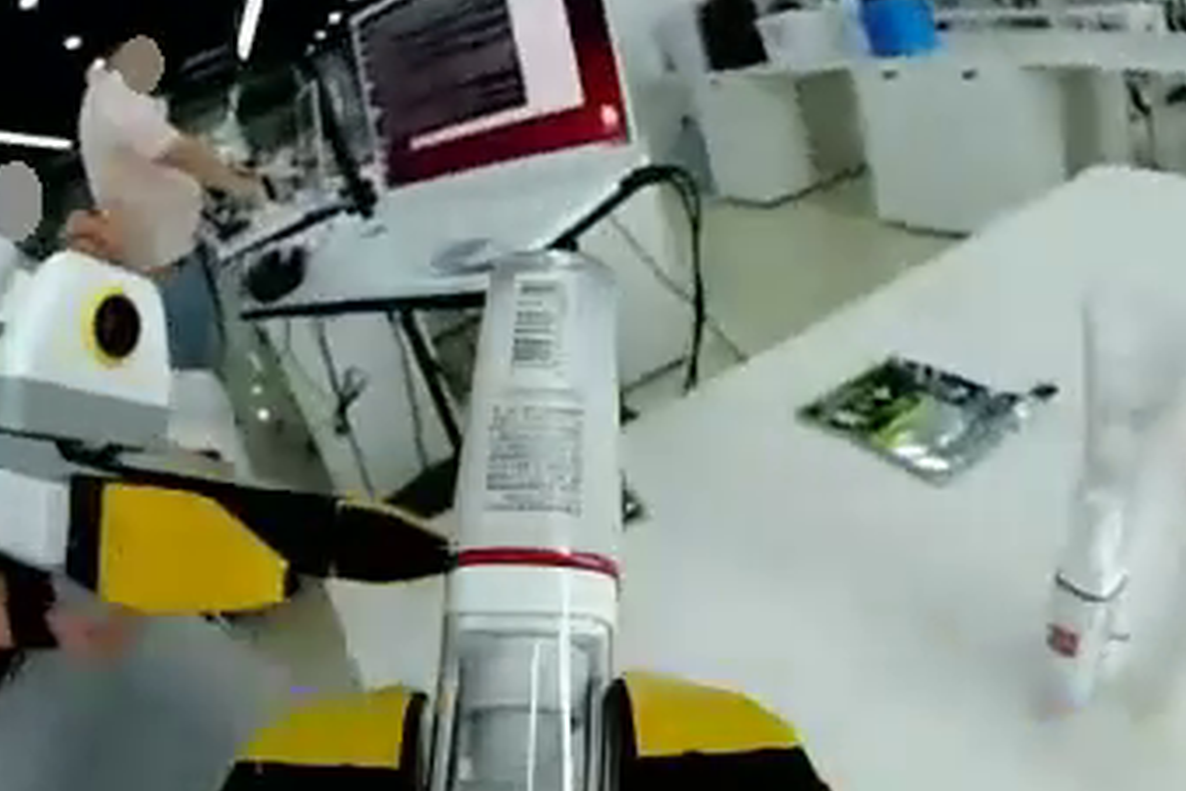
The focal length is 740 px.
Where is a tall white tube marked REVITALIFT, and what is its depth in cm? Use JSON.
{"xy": [519, 761], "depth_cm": 9.3}
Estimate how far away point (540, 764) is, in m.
0.09
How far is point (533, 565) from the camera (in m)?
0.11
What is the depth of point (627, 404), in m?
2.25
